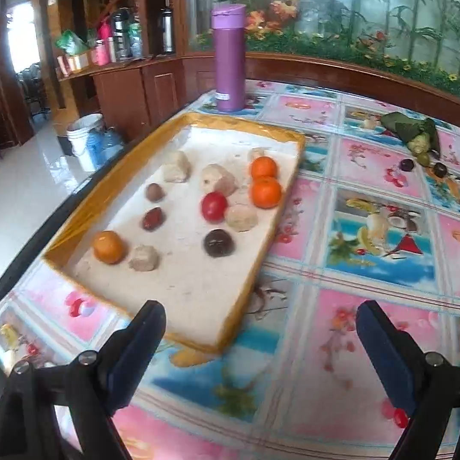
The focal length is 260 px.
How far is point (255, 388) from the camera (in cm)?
16.2
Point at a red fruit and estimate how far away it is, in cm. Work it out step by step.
Pixel: (213, 206)
Opposite edges: (207, 221), (218, 192)
Span in the image = √((218 − 207)² + (221 − 192)²) = 31 px
True span ≈ 3.1 cm
Distance = focal length × true span ÷ span in the image = 260 × 3.1 ÷ 31 = 26.0 cm
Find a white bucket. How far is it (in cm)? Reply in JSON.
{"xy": [82, 135], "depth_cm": 140.4}
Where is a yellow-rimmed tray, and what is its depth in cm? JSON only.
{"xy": [66, 230], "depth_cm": 20.7}
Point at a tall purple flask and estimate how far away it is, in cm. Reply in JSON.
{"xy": [228, 60], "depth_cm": 41.1}
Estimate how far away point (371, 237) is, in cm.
26.4
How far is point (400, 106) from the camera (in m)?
1.070
